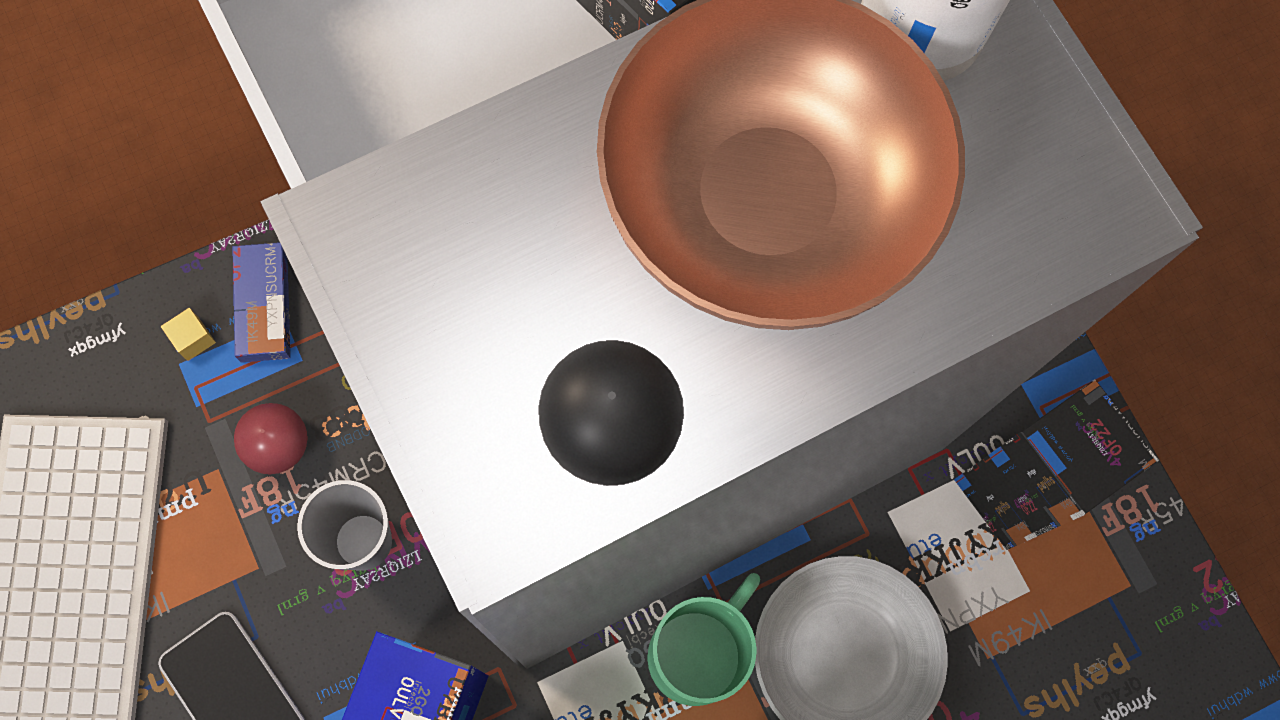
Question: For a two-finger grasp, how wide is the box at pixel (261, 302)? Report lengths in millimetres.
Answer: 45 millimetres

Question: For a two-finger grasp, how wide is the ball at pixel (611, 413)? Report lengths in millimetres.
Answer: 61 millimetres

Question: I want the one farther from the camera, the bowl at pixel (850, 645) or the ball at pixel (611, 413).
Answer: The bowl

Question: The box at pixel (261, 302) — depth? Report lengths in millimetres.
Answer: 1150 millimetres

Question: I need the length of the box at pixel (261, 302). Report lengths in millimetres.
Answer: 100 millimetres

